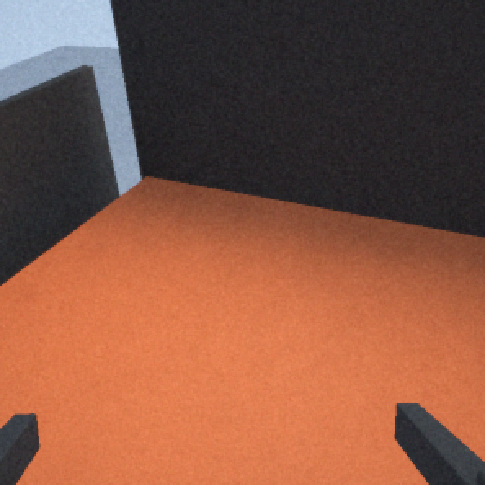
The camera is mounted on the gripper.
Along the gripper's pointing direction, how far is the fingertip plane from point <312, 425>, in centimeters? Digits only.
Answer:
26.4
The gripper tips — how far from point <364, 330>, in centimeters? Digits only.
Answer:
39.8
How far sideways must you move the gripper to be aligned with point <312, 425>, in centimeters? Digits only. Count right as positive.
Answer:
+8.5
